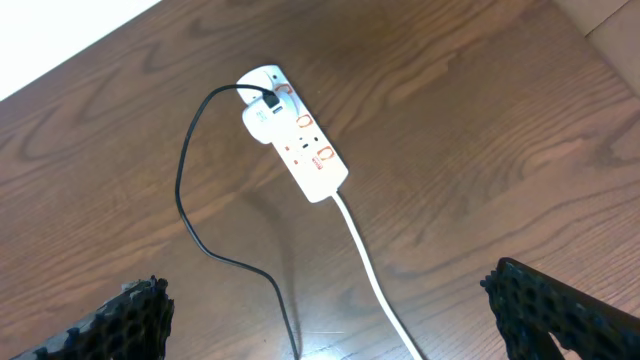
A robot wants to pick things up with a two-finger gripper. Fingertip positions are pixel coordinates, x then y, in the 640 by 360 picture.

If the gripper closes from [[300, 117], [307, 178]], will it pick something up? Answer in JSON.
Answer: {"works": false, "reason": "too_narrow"}

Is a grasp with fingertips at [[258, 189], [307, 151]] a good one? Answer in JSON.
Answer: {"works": false, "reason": "finger_hits_object"}

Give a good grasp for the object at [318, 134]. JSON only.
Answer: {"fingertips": [[285, 173], [320, 118]]}

